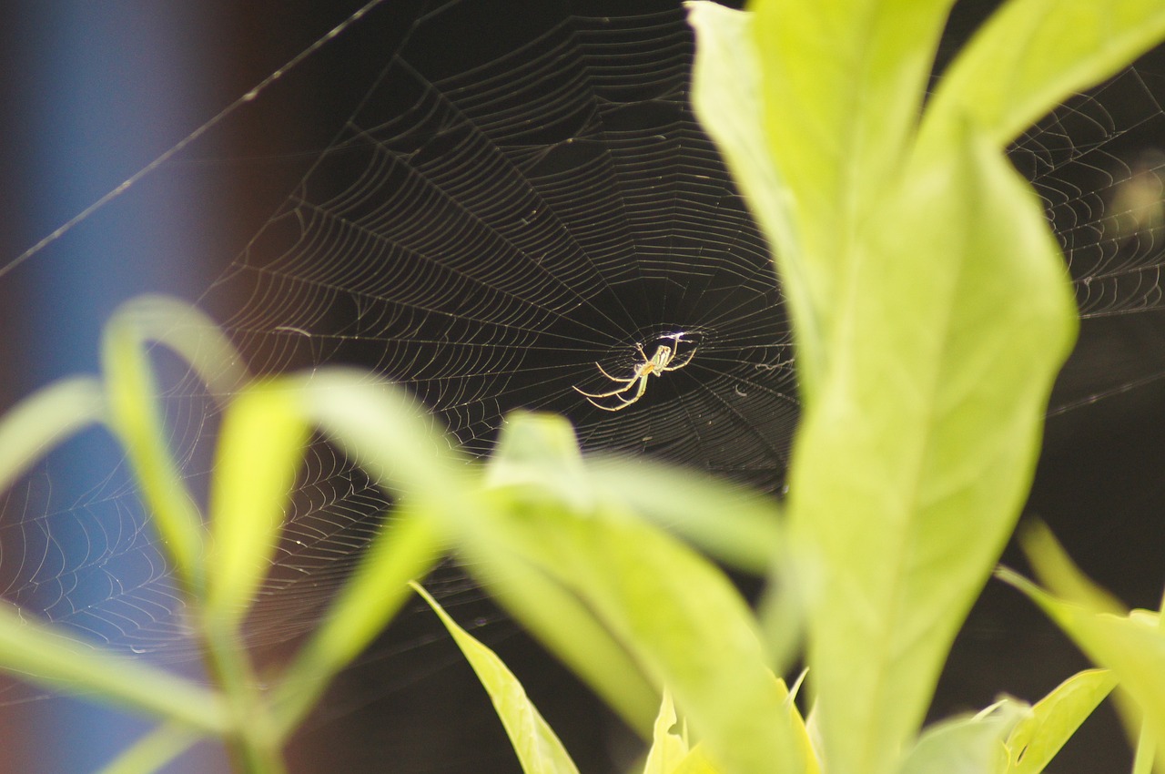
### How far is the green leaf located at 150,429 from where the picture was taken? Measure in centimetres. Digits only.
19.9

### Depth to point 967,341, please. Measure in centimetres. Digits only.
13.6

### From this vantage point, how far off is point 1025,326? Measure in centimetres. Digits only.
13.3

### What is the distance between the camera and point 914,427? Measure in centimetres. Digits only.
14.1

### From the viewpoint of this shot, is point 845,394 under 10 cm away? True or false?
False

